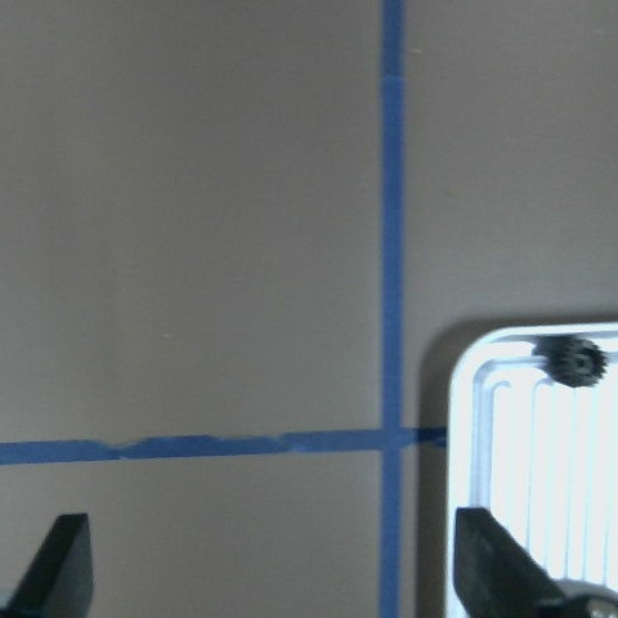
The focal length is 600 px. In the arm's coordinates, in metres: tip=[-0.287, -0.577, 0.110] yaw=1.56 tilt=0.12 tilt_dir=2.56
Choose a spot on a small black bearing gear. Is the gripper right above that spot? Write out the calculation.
Small black bearing gear: at (577, 363)
Going straight down, the gripper lands at: (235, 432)
Error right in the picture ~ 0.155 m
Error up in the picture ~ 0.029 m
Picture right, in the arm's axes = (cos(yaw), sin(yaw)) = (cos(1.56), sin(1.56)) = (0.011, 1.000)
Picture up, in the arm's axes = (-sin(yaw), cos(yaw)) = (-1.000, 0.011)
Move = error right * picture right + error up * picture up = 0.155 * (0.011, 1.000) + 0.029 * (-1.000, 0.011) = (-0.027, 0.155) m
Goal = tip + move = (-0.287, -0.577) + (-0.027, 0.155) = (-0.314, -0.422) m
Length of the move = sqrt((-0.027)**2 + 0.155**2) = 0.157 m
Lined up (within 0.02 m)? 0.157 >= 0.02, so no
